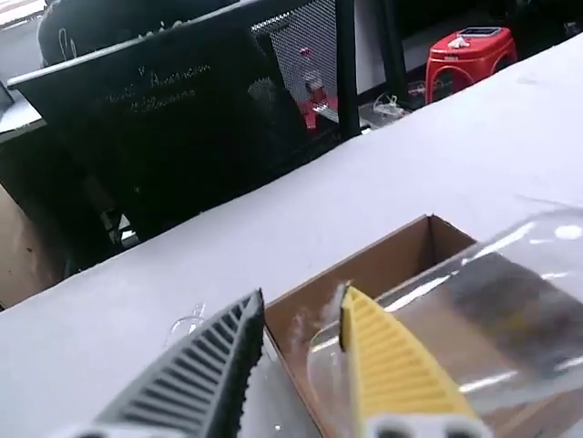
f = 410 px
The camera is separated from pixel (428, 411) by 83 millimetres.
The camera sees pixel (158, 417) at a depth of 81 millimetres.
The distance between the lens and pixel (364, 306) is 120 millimetres.
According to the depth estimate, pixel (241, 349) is 101 millimetres from the camera.
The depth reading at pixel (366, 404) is 86 millimetres.
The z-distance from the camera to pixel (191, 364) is 93 millimetres.
